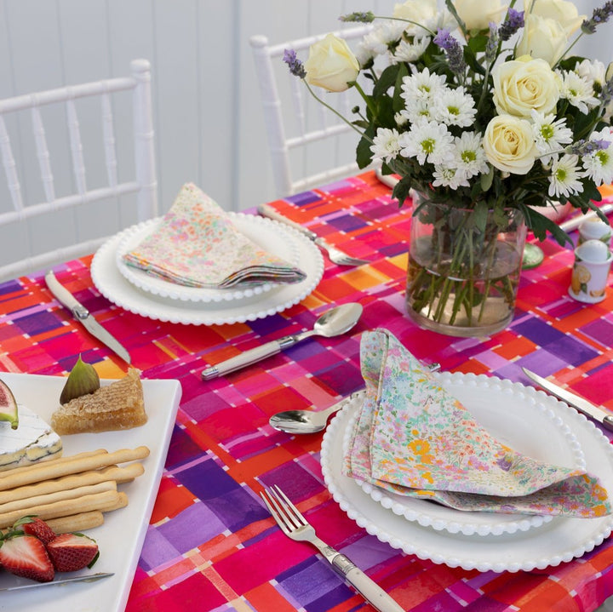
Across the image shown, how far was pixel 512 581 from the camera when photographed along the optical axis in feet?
2.81

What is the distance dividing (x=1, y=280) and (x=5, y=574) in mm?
972

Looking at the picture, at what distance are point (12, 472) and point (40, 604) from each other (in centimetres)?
16

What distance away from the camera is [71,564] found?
2.64 feet

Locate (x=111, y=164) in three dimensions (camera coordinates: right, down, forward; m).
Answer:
(-0.41, -0.30, 1.75)

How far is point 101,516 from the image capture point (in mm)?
875

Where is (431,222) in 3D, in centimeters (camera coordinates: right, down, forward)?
(18, -12, 120)

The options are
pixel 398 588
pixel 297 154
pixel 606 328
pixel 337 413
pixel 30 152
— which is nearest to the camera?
pixel 398 588

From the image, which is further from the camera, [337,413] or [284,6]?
[284,6]

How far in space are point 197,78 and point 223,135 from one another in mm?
244

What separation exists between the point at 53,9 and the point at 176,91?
1.59 ft

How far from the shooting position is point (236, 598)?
2.73ft

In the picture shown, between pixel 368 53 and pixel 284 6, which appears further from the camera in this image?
pixel 284 6

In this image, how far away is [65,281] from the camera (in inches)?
54.2

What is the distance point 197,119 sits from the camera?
2861mm

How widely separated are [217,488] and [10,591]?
0.26 m

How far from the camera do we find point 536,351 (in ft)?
4.08

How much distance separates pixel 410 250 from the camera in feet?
4.14

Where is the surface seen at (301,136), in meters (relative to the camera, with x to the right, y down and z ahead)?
(-0.01, -0.41, 2.03)

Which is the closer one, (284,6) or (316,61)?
(316,61)

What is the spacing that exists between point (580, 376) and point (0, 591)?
81 centimetres

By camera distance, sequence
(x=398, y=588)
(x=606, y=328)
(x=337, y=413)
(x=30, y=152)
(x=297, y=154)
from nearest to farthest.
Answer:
(x=398, y=588) < (x=337, y=413) < (x=606, y=328) < (x=30, y=152) < (x=297, y=154)

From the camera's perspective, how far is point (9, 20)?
92.1 inches
